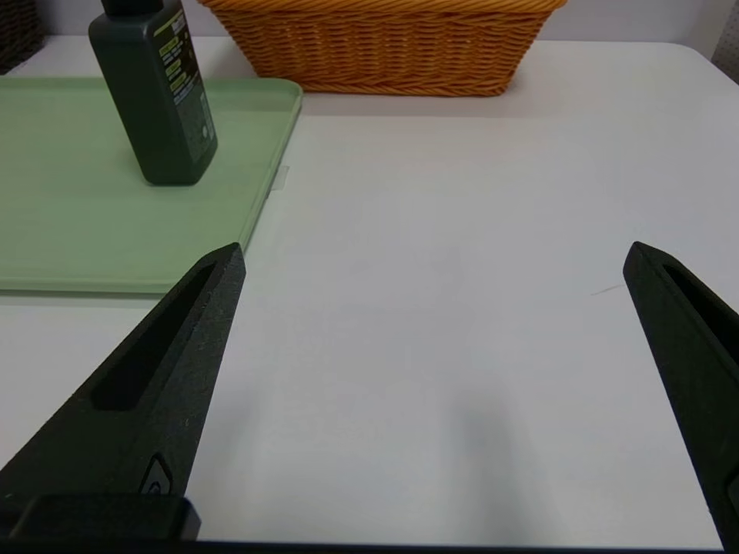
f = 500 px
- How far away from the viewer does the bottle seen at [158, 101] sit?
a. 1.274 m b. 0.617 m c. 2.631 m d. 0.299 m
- d.
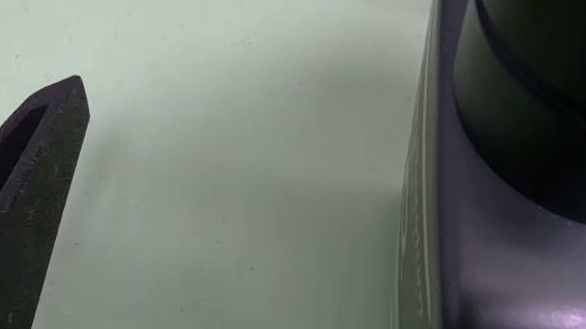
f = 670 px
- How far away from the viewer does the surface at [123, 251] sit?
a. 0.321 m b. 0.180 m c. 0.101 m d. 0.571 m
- b.
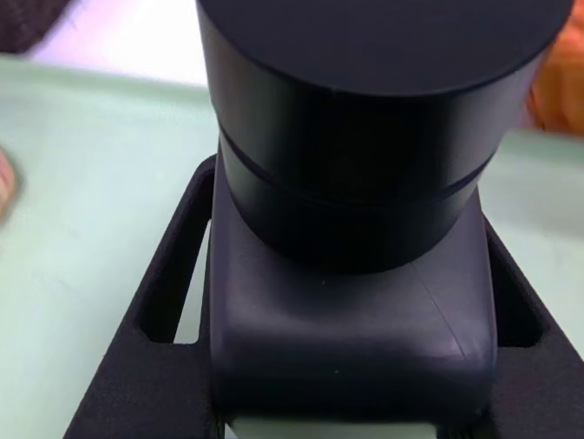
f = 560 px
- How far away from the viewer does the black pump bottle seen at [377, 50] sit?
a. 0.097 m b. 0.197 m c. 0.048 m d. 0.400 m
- c.
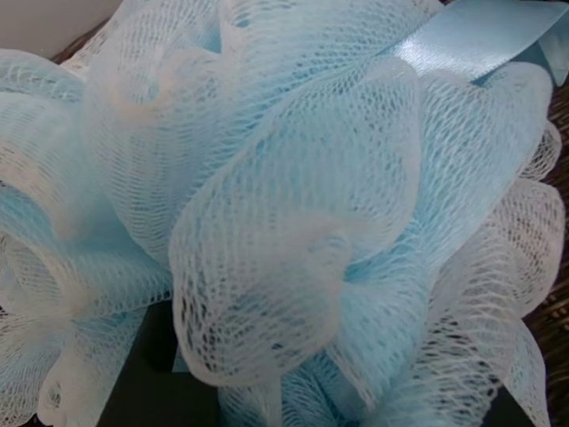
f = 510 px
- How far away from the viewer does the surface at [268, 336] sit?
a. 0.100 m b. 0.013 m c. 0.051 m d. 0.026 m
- a.
